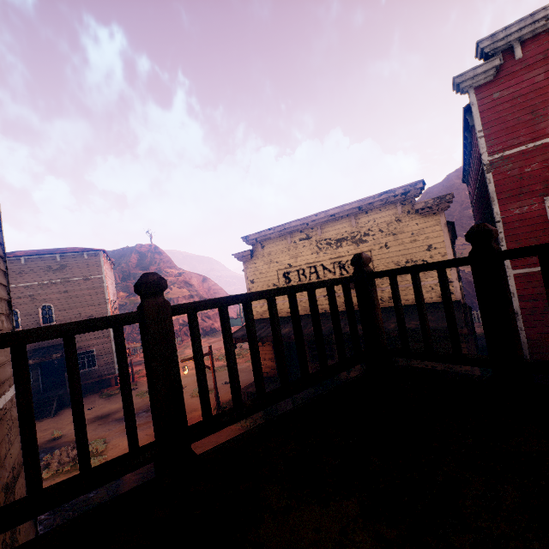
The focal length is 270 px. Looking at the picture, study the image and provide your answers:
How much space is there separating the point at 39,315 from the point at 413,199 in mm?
25650

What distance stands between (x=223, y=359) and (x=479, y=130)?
23.6m

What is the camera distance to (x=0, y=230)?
4160 millimetres

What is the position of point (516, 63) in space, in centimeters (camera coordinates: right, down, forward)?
(796, -694, 902)

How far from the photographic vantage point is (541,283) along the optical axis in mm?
8961

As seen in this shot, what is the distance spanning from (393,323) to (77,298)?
22950 millimetres

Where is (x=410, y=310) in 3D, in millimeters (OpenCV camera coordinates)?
(5212, 1365, 10523)

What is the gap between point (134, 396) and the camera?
18.9 metres

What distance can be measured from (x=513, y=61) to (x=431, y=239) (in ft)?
20.3

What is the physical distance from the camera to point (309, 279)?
535 inches

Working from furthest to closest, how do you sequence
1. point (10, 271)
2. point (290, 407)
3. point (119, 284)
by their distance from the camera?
point (119, 284) > point (10, 271) > point (290, 407)

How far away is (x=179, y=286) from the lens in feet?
178

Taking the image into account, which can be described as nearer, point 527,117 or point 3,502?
point 3,502

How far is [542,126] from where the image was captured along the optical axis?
8.77 meters

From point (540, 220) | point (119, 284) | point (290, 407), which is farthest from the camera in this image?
point (119, 284)

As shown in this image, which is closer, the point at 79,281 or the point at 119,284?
the point at 79,281

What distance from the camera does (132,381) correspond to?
2262cm

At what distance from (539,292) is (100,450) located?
18000 millimetres

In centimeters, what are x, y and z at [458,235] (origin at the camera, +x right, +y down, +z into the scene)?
(2792, -592, 4166)

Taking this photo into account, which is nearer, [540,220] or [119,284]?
[540,220]

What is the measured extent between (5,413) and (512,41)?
50.7 feet

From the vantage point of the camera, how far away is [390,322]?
9.92 metres

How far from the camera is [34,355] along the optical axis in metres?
18.8
